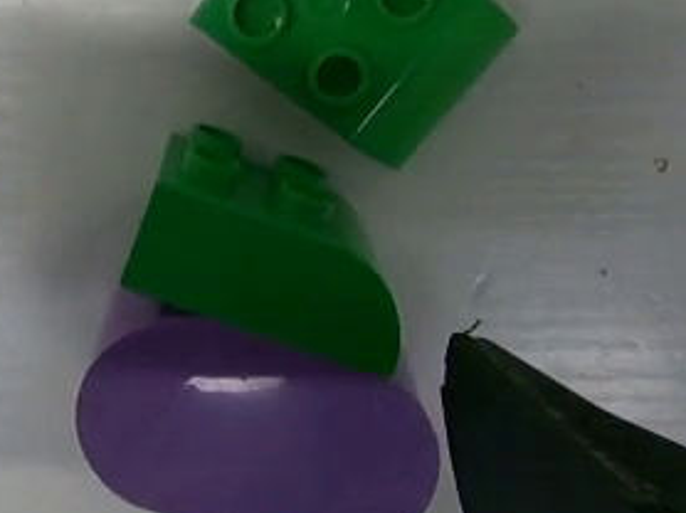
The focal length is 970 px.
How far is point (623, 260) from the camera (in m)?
0.184
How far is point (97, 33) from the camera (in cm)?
17.2
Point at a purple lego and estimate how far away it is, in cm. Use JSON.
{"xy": [245, 437], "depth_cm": 16.3}
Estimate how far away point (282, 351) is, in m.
0.158
